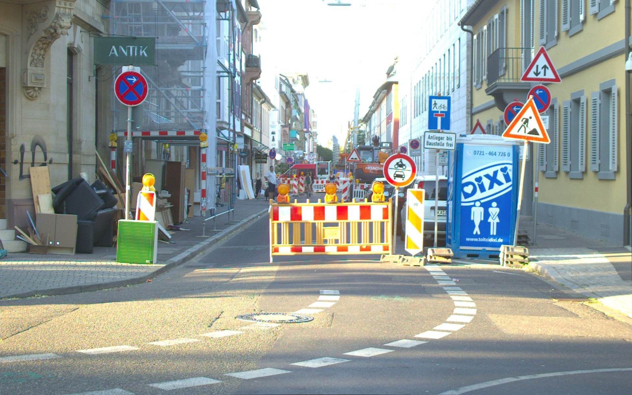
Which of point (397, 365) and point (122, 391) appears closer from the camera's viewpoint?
point (122, 391)

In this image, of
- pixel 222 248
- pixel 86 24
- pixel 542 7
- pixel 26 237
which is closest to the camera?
pixel 26 237

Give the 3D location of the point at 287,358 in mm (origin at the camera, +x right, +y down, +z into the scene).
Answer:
(-219, 1365, 9378)

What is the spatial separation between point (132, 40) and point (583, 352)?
20.2m

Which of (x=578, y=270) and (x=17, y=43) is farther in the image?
(x=17, y=43)

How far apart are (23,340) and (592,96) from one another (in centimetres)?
1941

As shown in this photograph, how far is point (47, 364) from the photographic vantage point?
8781mm

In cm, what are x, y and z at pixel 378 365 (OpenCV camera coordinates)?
(52, 139, 915)

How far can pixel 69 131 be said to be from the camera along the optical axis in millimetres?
21340

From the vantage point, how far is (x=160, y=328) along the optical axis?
11.0m

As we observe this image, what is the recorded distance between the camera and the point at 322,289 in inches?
602

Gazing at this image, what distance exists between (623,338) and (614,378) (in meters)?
2.43

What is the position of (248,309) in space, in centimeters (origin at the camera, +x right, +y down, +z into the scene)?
(-75, 131, 1288)

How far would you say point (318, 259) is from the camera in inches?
815

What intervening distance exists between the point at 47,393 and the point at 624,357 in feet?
17.0

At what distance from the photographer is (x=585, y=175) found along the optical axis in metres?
27.6

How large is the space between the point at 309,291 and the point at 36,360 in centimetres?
643

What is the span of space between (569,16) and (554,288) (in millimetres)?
14431

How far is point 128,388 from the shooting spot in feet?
25.8

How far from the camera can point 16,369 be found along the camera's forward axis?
8523mm

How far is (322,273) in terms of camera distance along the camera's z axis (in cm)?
1797

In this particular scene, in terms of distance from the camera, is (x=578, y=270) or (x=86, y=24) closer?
(x=578, y=270)

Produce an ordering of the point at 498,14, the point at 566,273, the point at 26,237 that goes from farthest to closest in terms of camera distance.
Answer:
the point at 498,14 > the point at 26,237 > the point at 566,273
